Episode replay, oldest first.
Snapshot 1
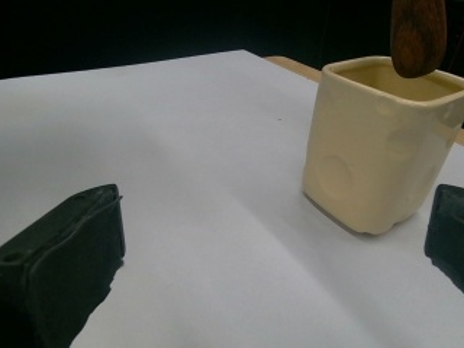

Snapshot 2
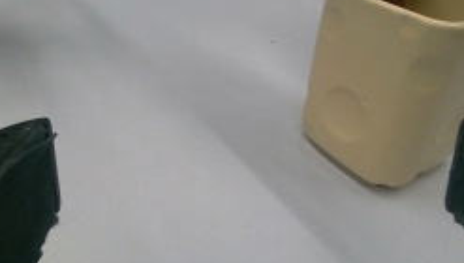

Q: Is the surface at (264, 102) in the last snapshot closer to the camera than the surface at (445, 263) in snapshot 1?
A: no
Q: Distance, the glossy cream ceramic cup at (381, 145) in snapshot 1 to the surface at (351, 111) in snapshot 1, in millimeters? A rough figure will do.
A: 29
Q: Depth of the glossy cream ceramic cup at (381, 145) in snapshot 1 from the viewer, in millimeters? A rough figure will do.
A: 186
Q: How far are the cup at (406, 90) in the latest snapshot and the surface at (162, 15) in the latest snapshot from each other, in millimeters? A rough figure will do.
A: 305
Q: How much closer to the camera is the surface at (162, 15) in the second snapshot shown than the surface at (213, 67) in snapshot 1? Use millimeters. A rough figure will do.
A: 117
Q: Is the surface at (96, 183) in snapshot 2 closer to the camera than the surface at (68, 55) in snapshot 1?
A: yes
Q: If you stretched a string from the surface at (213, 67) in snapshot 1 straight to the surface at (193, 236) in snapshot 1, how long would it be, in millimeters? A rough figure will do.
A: 400
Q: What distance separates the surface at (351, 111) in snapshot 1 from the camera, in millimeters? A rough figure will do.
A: 195
